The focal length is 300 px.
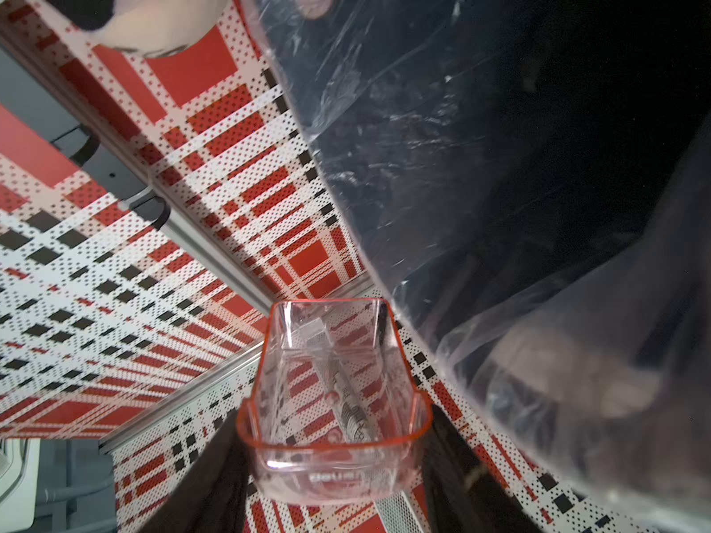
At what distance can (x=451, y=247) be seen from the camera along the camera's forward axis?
20.7cm

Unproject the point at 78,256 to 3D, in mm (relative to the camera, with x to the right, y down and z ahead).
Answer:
(-324, -11, 323)

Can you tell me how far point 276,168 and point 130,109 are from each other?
0.570 feet

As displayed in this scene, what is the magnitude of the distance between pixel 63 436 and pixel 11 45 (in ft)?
2.222

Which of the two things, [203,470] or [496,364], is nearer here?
[203,470]

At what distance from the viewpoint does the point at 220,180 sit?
0.366 m

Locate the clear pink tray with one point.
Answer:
(333,369)

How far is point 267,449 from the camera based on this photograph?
0.081 meters

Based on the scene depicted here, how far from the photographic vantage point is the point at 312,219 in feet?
1.670

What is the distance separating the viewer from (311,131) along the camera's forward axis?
0.207 m

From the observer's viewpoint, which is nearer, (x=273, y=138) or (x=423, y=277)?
(x=423, y=277)

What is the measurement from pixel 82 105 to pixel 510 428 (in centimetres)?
35.7

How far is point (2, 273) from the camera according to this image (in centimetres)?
28.9

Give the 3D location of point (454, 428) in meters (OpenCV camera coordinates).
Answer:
(0.027, 0.042, 0.086)

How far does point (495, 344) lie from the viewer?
146mm

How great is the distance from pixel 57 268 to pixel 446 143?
430 millimetres

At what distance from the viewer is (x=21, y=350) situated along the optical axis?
36.2 cm

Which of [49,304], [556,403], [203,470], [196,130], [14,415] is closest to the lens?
[203,470]
